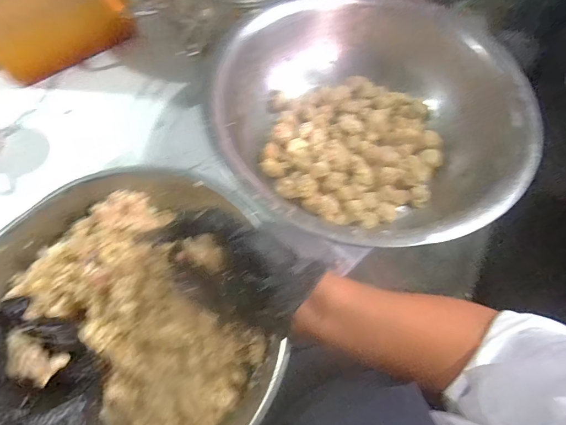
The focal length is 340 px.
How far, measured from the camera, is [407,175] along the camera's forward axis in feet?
1.617

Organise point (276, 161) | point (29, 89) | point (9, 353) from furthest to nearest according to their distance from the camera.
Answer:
point (29, 89) > point (276, 161) > point (9, 353)

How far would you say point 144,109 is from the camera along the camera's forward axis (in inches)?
22.51

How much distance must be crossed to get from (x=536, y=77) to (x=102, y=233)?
173.8 centimetres

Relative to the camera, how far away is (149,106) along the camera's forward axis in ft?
1.880

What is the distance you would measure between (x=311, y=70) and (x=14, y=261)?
488 millimetres

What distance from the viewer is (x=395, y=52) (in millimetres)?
544

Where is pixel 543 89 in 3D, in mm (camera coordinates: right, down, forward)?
(1099, -518, 1463)

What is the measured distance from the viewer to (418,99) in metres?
0.556

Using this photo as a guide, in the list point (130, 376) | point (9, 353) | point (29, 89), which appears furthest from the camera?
point (29, 89)

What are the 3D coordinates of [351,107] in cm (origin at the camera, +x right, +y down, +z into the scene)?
(10.7, -16.2, 54.0)

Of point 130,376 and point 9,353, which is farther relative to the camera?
point 130,376

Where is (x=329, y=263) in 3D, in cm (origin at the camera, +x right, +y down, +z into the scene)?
(6.4, 6.9, 46.5)

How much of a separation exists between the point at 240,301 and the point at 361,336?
104 mm

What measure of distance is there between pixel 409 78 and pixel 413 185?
0.187m

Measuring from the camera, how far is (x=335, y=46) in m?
0.556

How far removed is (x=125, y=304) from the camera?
326 mm

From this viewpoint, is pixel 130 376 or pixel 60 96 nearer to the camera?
pixel 130 376

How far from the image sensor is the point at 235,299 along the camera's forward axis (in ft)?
0.960

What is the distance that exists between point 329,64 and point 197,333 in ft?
1.523

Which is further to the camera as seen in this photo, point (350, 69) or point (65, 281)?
point (350, 69)

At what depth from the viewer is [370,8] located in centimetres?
51.6
